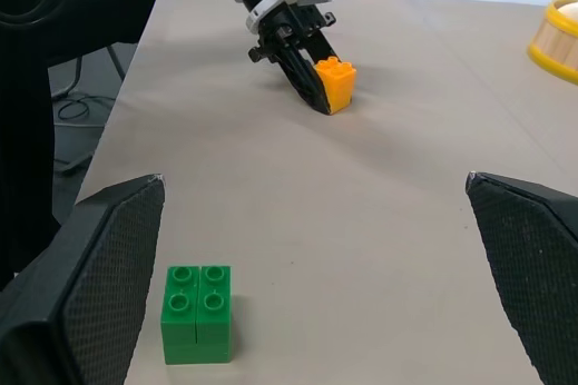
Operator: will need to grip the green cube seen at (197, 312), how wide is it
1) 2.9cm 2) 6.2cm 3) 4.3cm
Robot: 1
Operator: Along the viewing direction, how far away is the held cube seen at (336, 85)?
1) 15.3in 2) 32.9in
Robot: 1
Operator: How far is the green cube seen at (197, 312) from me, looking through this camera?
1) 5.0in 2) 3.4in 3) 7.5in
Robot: 3
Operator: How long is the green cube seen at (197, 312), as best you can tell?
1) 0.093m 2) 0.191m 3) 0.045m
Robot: 3
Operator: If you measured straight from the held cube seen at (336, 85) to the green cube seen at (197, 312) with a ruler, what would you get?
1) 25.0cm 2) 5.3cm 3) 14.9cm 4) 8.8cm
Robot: 1
